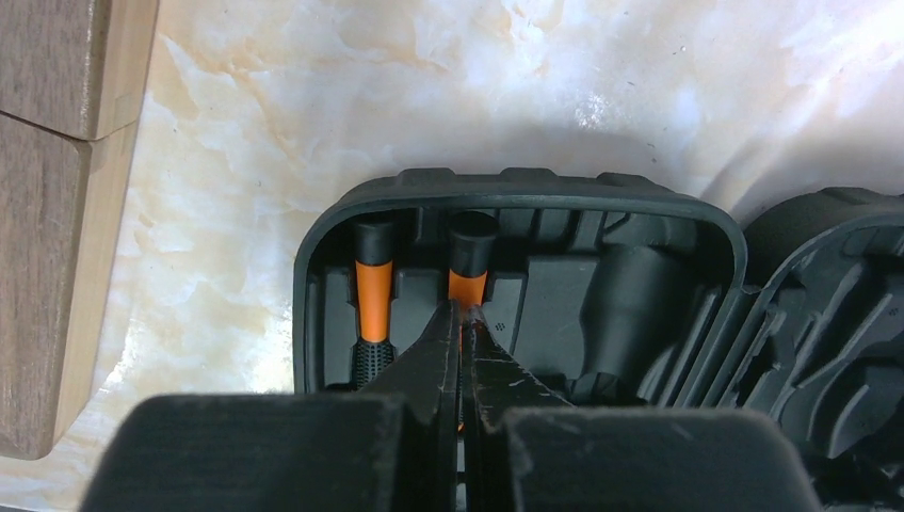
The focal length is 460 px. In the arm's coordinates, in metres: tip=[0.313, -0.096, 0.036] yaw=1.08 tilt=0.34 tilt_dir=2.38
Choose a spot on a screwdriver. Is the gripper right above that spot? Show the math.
Screwdriver: at (374, 351)
Where the gripper would land: (451, 264)
Gap right in the image ≈ -0.029 m
Gap up in the image ≈ -0.019 m
Image right, in the arm's axes = (cos(yaw), sin(yaw)) = (cos(1.08), sin(1.08)) = (0.471, 0.882)
Image up, in the arm's axes = (-sin(yaw), cos(yaw)) = (-0.882, 0.471)
Move = gap right × image right + gap up × image up = -0.029 × (0.471, 0.882) + (-0.019) × (-0.882, 0.471) = (0.003, -0.035) m
Target = tip + move = (0.313, -0.096) + (0.003, -0.035) = (0.316, -0.131) m
Distance to move = √(0.003² + (-0.035)²) = 0.035 m
Lined up (within 0.02 m)? 0.035 ≥ 0.02, so no
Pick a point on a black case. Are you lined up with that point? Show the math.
Black case: at (676, 309)
Where the gripper would land: (451, 264)
Gap right in the image ≈ 0.081 m
Gap up in the image ≈ -0.010 m
Image right, in the arm's axes = (cos(yaw), sin(yaw)) = (cos(1.08), sin(1.08)) = (0.471, 0.882)
Image up, in the arm's axes = (-sin(yaw), cos(yaw)) = (-0.882, 0.471)
Move = gap right × image right + gap up × image up = 0.081 × (0.471, 0.882) + (-0.010) × (-0.882, 0.471) = (0.047, 0.067) m
Target = tip + move = (0.313, -0.096) + (0.047, 0.067) = (0.360, -0.029) m
Distance to move = √(0.047² + 0.067²) = 0.082 m
Lined up (within 0.02 m)? 0.082 ≥ 0.02, so no
